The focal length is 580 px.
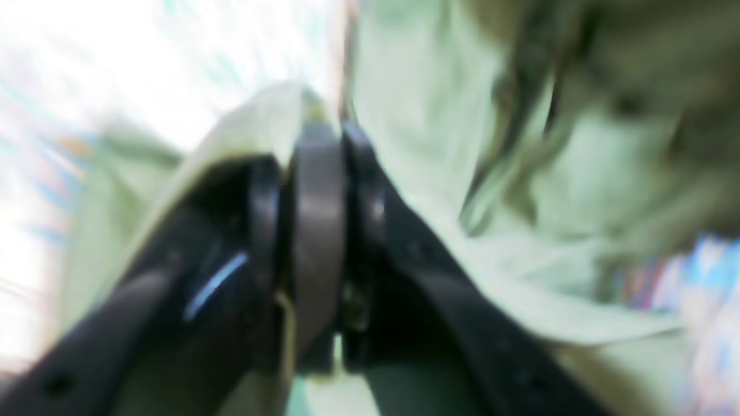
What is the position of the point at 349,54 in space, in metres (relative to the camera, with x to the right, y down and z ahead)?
(-0.013, -0.088, 0.329)

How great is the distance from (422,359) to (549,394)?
2.0 cm

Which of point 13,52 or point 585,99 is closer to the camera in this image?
point 13,52

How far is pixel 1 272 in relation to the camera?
0.669 feet

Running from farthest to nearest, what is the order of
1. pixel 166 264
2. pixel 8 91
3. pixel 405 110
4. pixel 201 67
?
pixel 405 110 > pixel 201 67 > pixel 8 91 > pixel 166 264

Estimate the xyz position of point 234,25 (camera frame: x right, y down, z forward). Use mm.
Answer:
(-70, -95, 293)

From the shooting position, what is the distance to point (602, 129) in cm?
37.0

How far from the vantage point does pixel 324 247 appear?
9.4 centimetres

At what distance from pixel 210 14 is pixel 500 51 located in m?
0.176

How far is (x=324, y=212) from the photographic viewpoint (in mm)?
94

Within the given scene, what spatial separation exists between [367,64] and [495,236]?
4.75 inches

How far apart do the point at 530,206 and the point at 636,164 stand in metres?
0.079

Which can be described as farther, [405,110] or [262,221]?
[405,110]

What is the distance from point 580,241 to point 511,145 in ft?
0.236

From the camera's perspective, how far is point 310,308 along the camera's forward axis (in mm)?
96

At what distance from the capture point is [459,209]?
0.325 metres

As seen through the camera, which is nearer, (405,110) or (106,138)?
(106,138)

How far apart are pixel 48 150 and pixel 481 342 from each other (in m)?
0.215

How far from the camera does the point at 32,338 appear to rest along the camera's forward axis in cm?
20.4

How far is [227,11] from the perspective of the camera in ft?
0.961

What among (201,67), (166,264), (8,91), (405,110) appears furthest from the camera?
(405,110)

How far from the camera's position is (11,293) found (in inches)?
8.03

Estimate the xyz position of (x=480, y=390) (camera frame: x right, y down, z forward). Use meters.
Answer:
(0.012, 0.020, 0.065)
